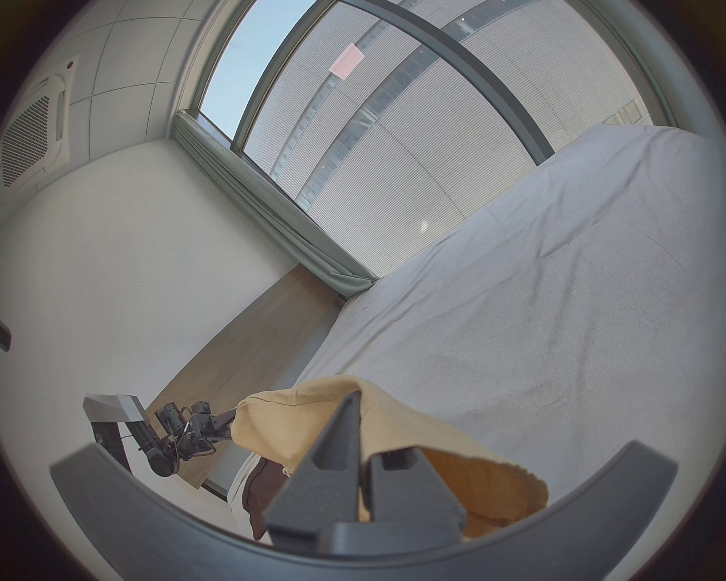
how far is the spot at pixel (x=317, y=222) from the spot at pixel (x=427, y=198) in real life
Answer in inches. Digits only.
30.7

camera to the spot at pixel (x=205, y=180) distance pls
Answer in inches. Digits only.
50.7

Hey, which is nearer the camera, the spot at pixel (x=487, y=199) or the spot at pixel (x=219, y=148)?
spot at pixel (x=487, y=199)

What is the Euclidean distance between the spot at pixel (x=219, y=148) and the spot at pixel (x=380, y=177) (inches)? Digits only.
50.7

